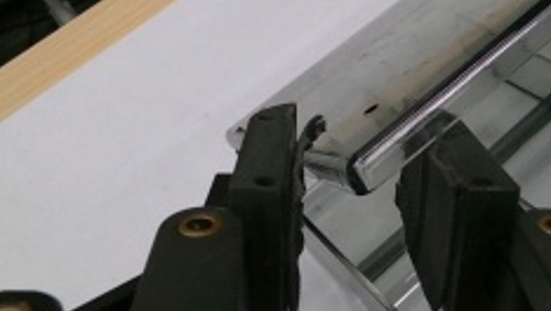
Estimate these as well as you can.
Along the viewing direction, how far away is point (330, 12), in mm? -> ~297 mm
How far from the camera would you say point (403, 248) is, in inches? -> ~7.6 in
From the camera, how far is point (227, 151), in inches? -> ~10.1 in
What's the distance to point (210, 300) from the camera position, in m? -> ~0.061 m
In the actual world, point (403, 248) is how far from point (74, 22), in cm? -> ~34.0 cm
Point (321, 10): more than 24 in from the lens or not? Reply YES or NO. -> NO
